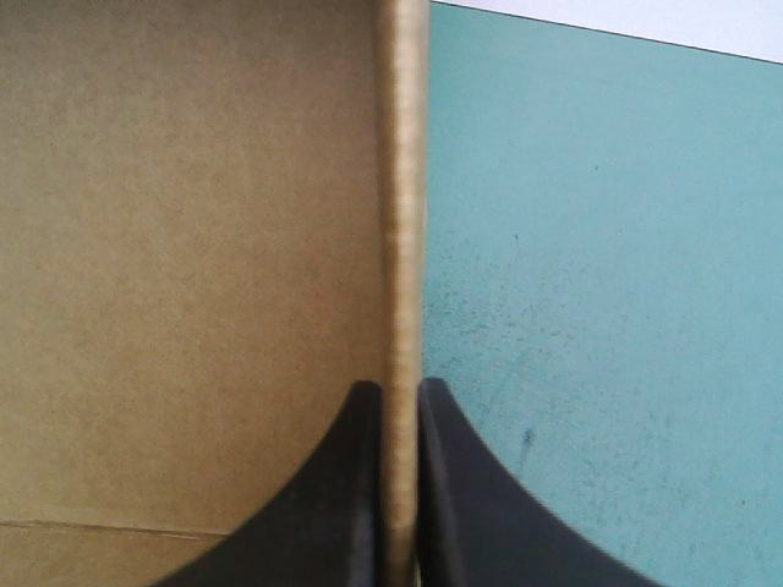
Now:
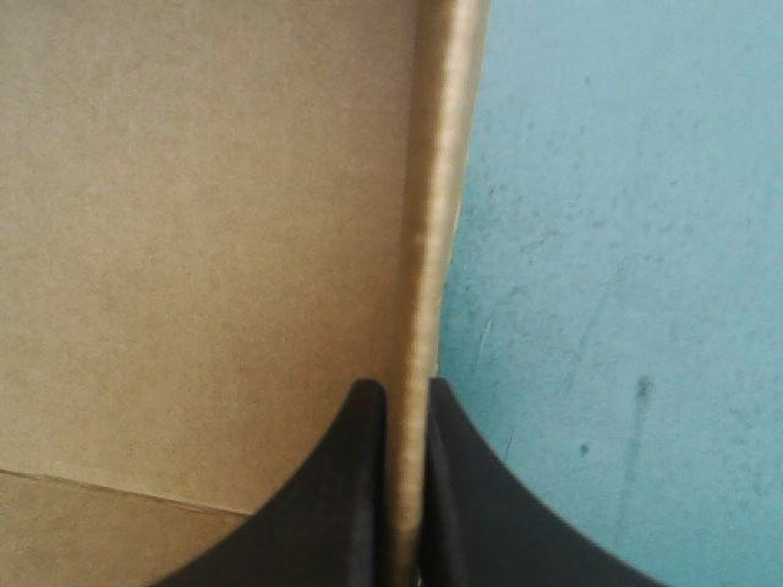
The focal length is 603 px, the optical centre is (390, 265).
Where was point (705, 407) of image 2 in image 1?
[568, 456]
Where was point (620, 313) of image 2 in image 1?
[519, 384]
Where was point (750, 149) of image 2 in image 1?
[615, 293]
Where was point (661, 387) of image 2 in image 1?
[540, 437]
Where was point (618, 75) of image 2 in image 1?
[536, 237]
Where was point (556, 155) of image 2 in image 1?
[490, 279]
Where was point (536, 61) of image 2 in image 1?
[486, 222]
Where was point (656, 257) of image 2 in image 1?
[547, 352]
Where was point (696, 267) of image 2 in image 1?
[573, 362]
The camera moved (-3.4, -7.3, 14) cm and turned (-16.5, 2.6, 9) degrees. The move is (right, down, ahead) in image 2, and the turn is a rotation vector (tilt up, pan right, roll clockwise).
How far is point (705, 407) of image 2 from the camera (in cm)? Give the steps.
Same point in image 1: (568, 456)
Lens distortion: small
With the camera's turn undone = (568, 456) rotated by (16.5, -2.6, -9) degrees = (545, 250)
Disparity in x = 545 - 705 = -160 px
Pixels from centre = 545 - 390 = 155 px
Depth = (focal length · move right - pixels from centre · move ahead) / disparity = (603 · (-3.4) - 155 · 14) / (-160) = (-2050.2 - 2170) / (-160) = -4220.2 / (-160) = 26.4 cm
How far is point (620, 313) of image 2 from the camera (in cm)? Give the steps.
Same point in image 1: (519, 384)
Lens distortion: small
With the camera's turn undone = (519, 384) rotated by (16.5, -2.6, -9) degrees = (493, 190)
Disparity in x = 493 - 620 = -127 px
Pixels from centre = 493 - 390 = 103 px
Depth = (focal length · move right - pixels from centre · move ahead) / disparity = (603 · (-3.4) - 103 · 14) / (-127) = (-2050.2 - 1442) / (-127) = -3492.2 / (-127) = 27.5 cm
